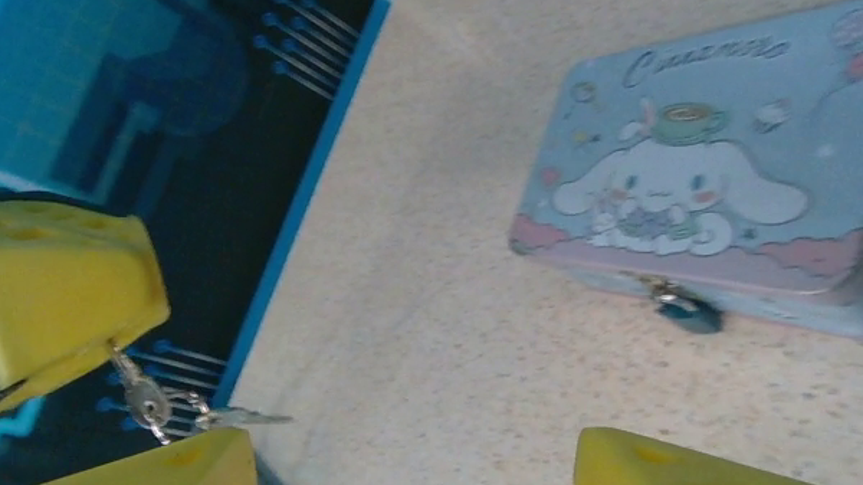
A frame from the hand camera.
Input: How far ahead of your fingertips is the little cartoon tin at (698, 169), counting only the way the gripper faces, in m?
Output: 0.181m.
Input: Please report the left/right offset of the little cartoon tin at (698, 169) from the gripper. Report lengths in m.
Output: Looks like 0.134m right.
